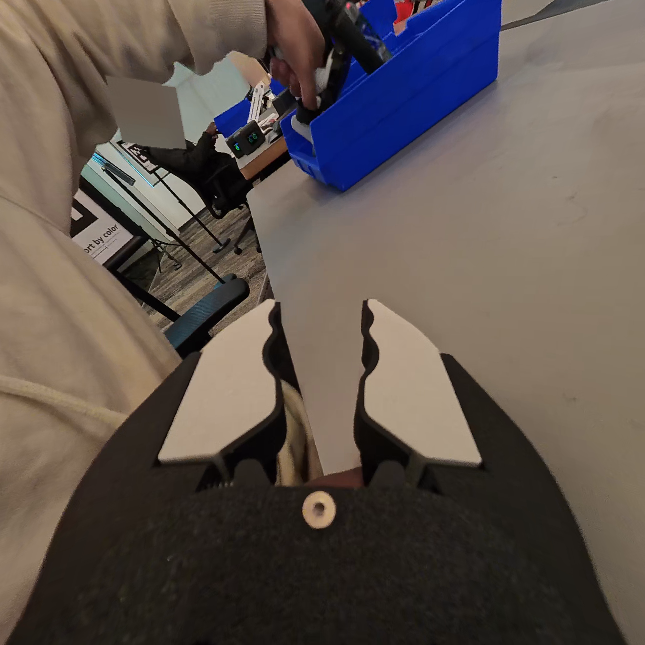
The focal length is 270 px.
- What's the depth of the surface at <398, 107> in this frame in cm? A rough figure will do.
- About 36 cm.
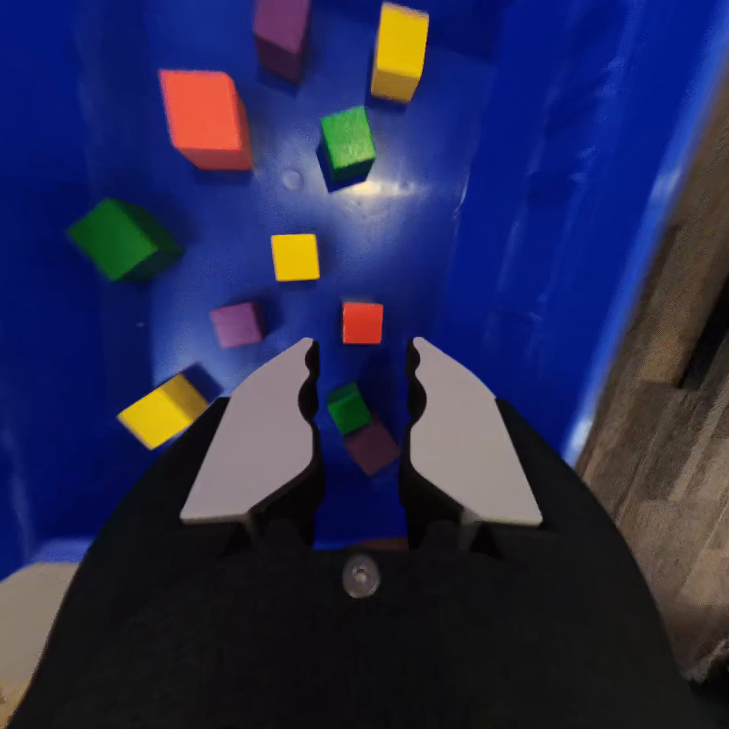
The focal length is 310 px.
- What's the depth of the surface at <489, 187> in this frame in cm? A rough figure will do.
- About 15 cm.
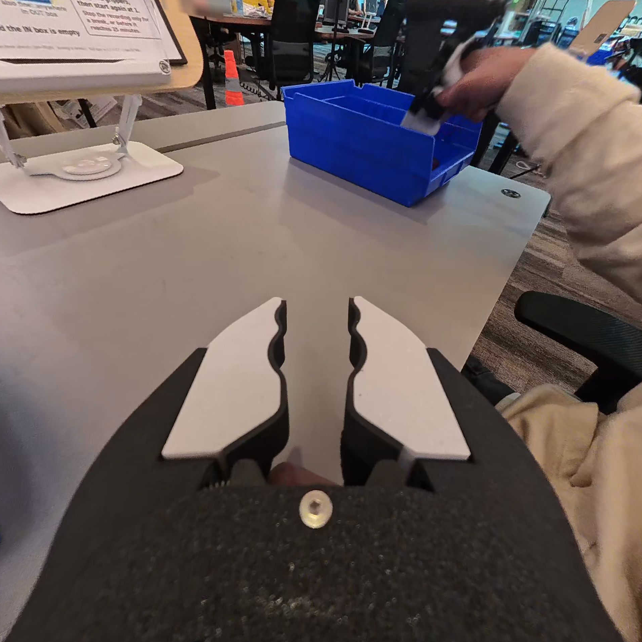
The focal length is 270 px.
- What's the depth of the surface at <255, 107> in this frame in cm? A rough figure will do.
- About 73 cm.
